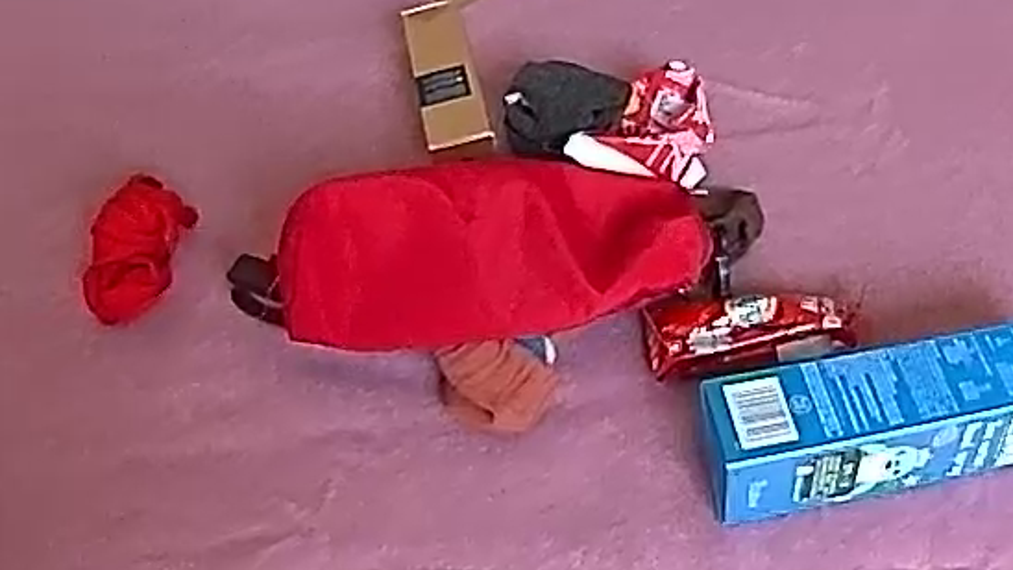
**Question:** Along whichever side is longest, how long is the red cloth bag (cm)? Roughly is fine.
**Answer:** 19

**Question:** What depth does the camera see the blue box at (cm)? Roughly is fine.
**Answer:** 45

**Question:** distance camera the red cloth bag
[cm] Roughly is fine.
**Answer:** 50

